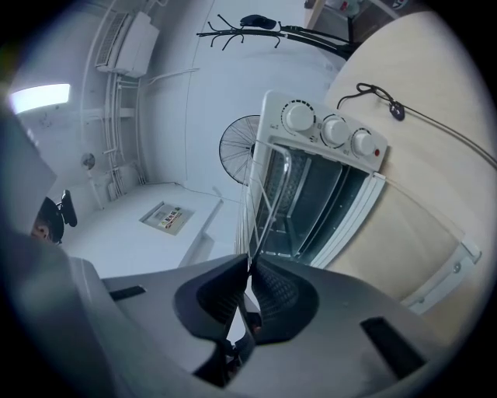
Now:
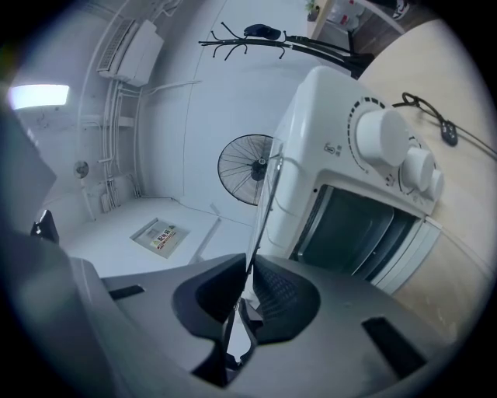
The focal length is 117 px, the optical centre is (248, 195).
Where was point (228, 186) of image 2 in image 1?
[229, 170]
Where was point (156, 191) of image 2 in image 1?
[160, 177]
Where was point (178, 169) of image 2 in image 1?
[181, 155]
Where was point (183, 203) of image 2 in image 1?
[187, 187]
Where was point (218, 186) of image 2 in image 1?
[220, 170]
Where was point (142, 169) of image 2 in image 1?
[145, 157]
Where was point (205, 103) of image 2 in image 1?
[204, 90]
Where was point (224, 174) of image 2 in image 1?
[225, 158]
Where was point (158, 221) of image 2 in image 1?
[164, 205]
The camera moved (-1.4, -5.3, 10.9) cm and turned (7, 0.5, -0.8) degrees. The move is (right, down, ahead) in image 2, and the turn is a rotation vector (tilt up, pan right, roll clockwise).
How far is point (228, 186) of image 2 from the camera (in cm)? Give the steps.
Same point in image 1: (229, 170)
Lens distortion: small
Corrected for the turn = (229, 170) rotated by (-7, -0.5, 0.8) degrees = (229, 184)
Shift in y = 184 - 186 = -2 px, too small to triangulate
Depth by eye ≈ 115.2 cm
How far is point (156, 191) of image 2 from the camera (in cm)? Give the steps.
Same point in image 1: (160, 177)
Lens distortion: too large to triangulate
Depth by eye ≈ 174.2 cm
